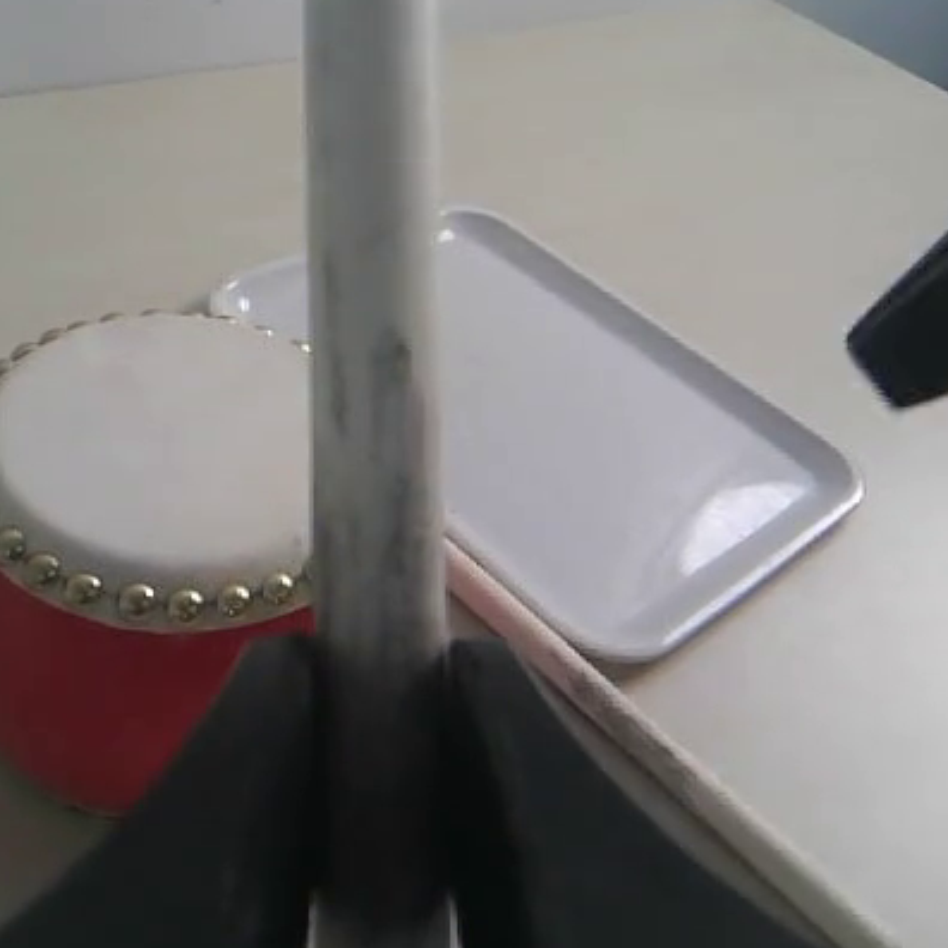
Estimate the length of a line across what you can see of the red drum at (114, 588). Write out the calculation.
Real size ≈ 13.9 cm
Edges: (87, 807), (149, 318)
Apparent size = √((149 - 87)² + (807 - 318)²) = 493 px
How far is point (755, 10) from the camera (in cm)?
98.9
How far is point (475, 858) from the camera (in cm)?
9.6
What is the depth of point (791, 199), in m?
0.731
